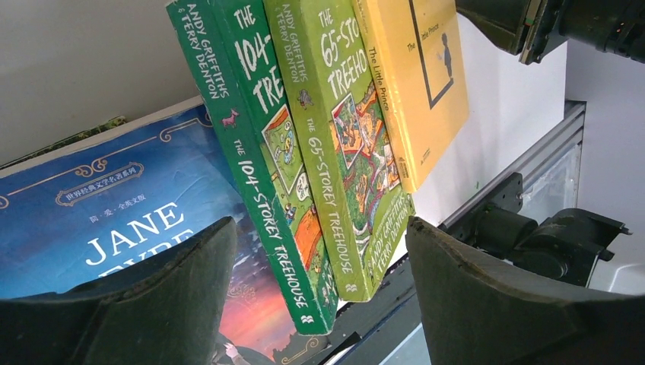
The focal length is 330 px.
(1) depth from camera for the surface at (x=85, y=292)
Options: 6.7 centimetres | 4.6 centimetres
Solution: 6.7 centimetres
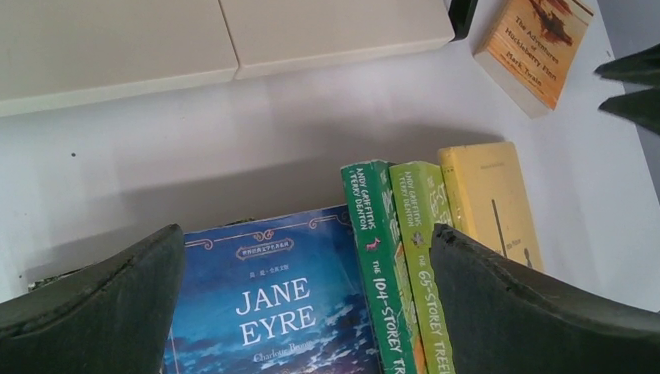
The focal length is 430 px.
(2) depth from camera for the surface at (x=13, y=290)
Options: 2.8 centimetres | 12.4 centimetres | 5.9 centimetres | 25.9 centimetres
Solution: 25.9 centimetres
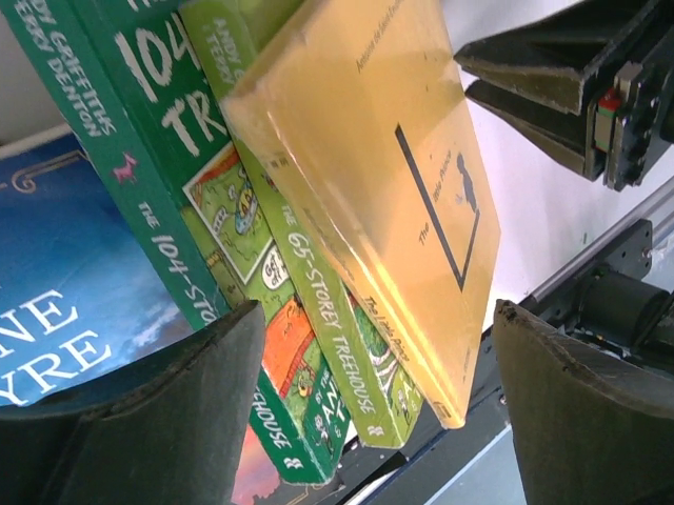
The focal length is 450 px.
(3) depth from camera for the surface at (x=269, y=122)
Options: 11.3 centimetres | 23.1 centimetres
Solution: 11.3 centimetres
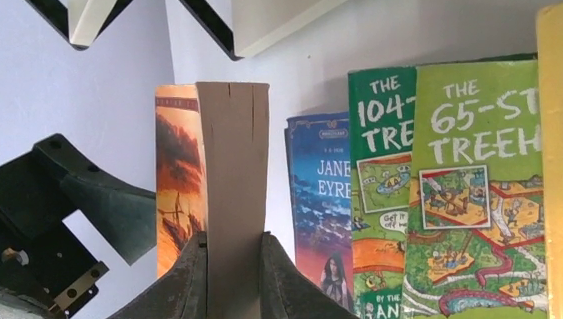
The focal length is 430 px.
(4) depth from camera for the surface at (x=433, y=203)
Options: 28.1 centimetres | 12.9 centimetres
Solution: 28.1 centimetres
